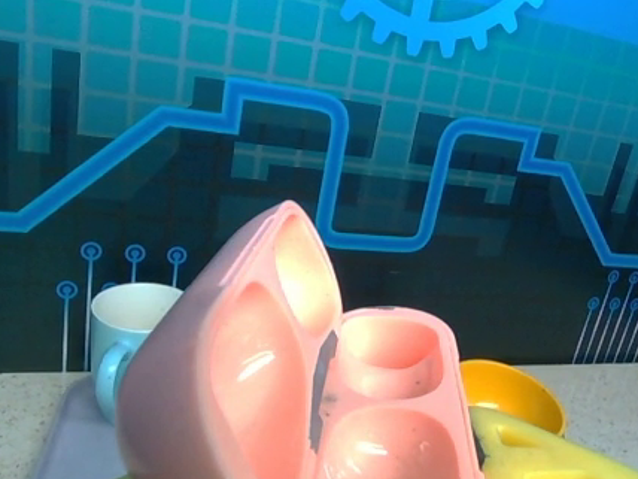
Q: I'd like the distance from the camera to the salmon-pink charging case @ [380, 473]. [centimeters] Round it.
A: 7 centimetres
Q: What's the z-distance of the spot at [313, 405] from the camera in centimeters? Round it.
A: 7 centimetres
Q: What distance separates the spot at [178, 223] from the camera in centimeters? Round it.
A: 55 centimetres
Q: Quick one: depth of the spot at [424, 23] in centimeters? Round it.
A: 54 centimetres
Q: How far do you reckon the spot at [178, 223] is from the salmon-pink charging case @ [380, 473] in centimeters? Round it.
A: 51 centimetres
